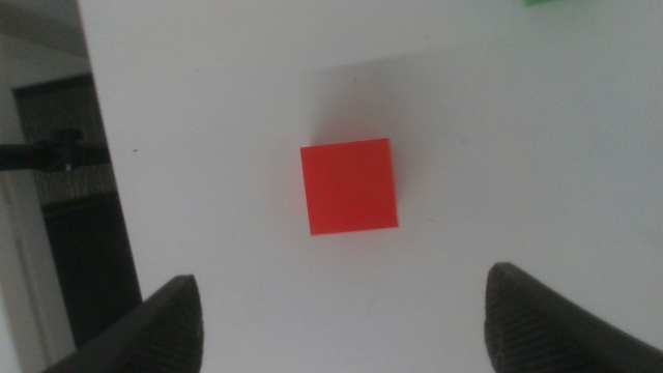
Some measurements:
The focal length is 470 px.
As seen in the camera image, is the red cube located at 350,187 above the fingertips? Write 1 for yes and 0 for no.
1
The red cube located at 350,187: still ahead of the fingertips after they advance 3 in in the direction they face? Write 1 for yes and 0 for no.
1
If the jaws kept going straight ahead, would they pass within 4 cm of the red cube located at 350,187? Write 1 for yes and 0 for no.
1
